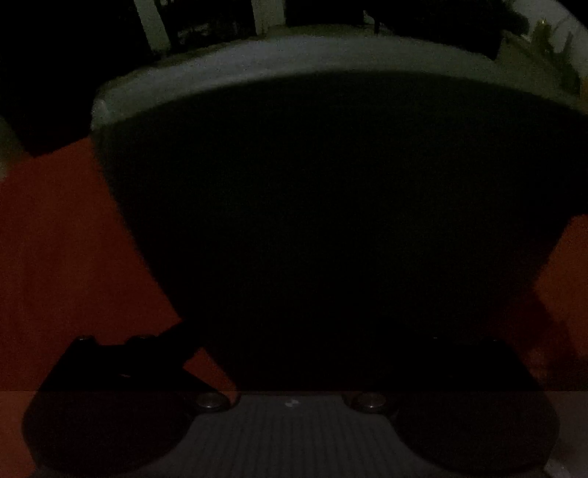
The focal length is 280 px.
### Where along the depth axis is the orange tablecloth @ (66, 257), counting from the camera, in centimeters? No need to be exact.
Approximately 33 cm.

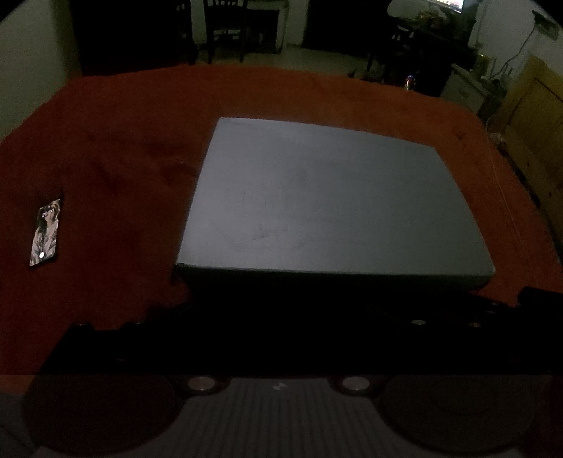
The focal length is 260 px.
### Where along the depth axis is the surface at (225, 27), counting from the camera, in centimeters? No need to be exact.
Approximately 194 cm.

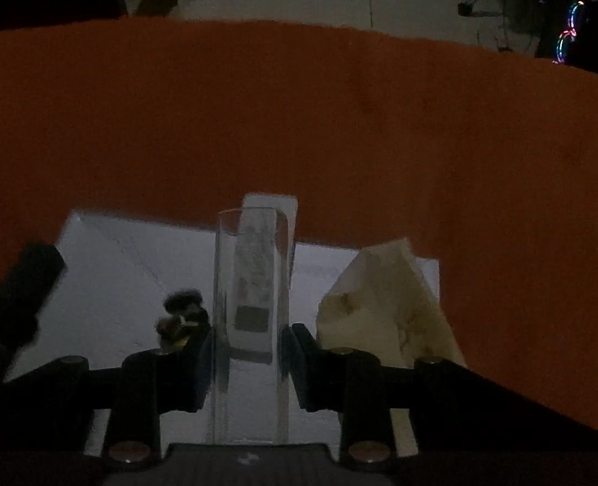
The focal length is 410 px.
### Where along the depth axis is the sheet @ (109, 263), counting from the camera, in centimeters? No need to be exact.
Approximately 33 cm.

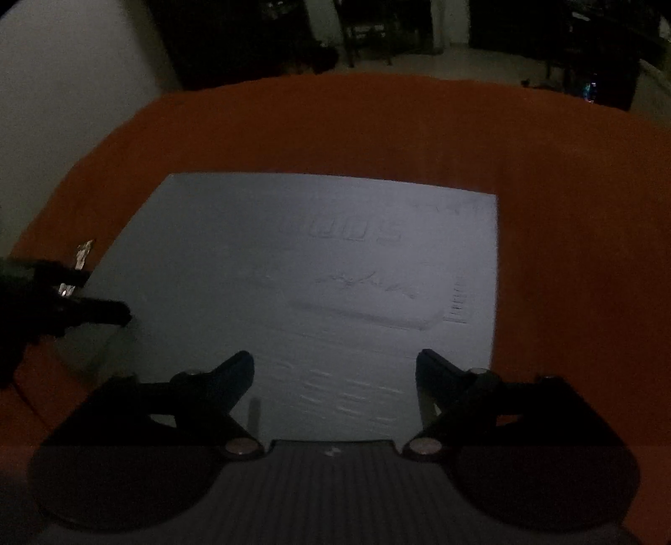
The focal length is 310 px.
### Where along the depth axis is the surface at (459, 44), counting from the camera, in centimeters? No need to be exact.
Approximately 215 cm.

